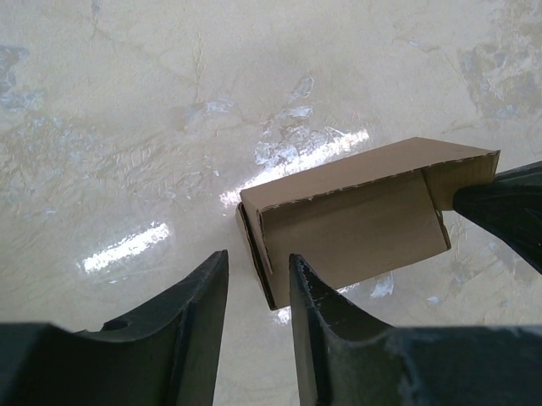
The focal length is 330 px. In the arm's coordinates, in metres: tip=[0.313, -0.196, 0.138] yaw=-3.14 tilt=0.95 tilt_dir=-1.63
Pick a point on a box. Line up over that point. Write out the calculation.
Box: at (360, 215)
Going straight down, the gripper lands at: (256, 258)
Gap right in the picture ~ 0.057 m
Gap up in the picture ~ 0.023 m
Picture right, in the arm's axes = (cos(yaw), sin(yaw)) = (cos(-3.14), sin(-3.14)) = (-1.000, -0.002)
Picture up, in the arm's axes = (-sin(yaw), cos(yaw)) = (0.002, -1.000)
Move = gap right * picture right + gap up * picture up = 0.057 * (-1.000, -0.002) + 0.023 * (0.002, -1.000) = (-0.057, -0.023) m
Goal = tip + move = (0.313, -0.196) + (-0.057, -0.023) = (0.256, -0.219) m
Distance to move = sqrt((-0.057)**2 + (-0.023)**2) = 0.061 m
Lined up before moving (within 0.02 m)? 0.061 >= 0.02, so no
